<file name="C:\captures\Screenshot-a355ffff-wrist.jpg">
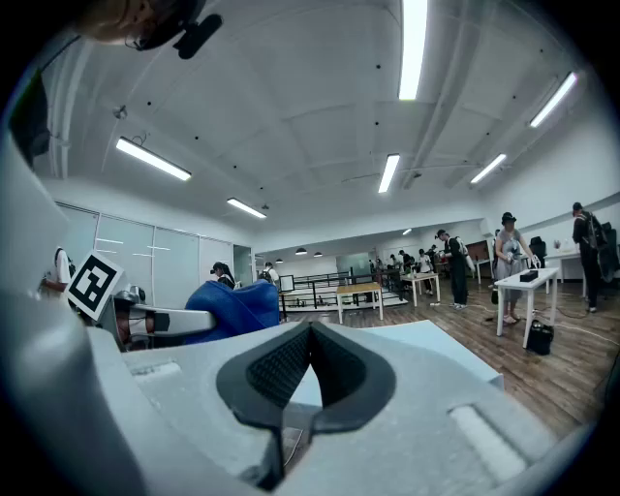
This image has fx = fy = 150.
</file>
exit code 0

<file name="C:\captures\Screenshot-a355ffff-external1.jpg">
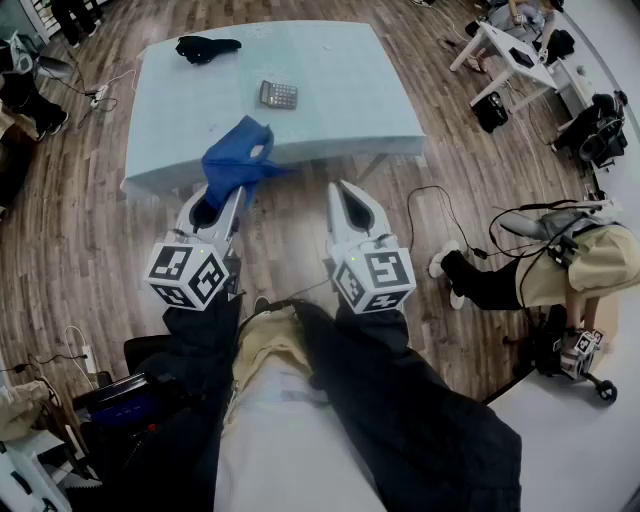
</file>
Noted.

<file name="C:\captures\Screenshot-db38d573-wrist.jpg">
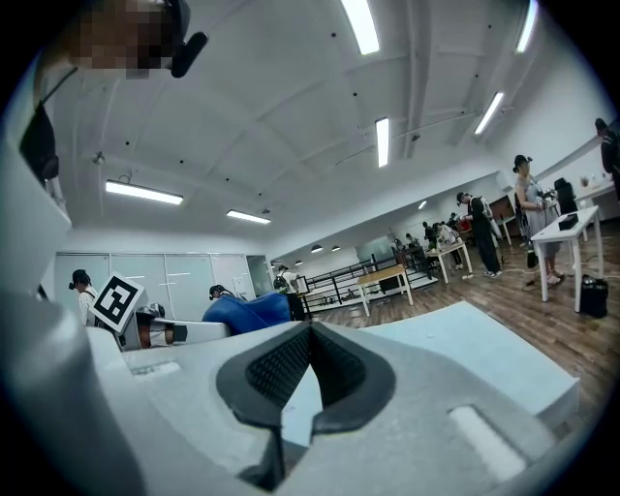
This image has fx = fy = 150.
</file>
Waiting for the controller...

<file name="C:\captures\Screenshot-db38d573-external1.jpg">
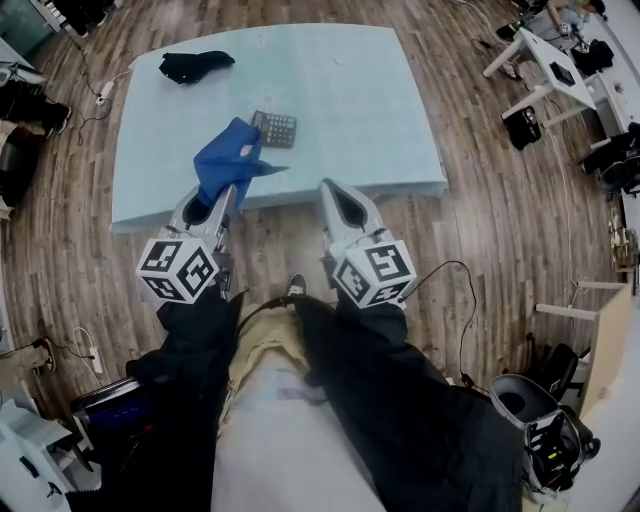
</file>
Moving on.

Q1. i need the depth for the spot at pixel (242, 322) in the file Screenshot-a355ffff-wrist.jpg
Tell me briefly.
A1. I'd estimate 0.19 metres.

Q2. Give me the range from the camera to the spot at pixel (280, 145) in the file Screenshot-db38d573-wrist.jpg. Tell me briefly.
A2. About 2.51 metres.

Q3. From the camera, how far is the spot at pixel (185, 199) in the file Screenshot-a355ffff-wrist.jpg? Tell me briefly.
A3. It's about 2.74 metres away.

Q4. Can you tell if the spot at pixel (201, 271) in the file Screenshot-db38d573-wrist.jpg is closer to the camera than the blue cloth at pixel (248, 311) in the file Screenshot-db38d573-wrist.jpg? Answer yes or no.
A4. no

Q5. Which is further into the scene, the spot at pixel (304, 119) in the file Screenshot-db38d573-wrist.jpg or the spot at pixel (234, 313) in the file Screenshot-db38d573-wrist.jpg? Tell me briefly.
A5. The spot at pixel (304, 119) in the file Screenshot-db38d573-wrist.jpg, by depth.

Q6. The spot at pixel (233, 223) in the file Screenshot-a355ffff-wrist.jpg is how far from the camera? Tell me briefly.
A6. 4.17 metres from the camera.

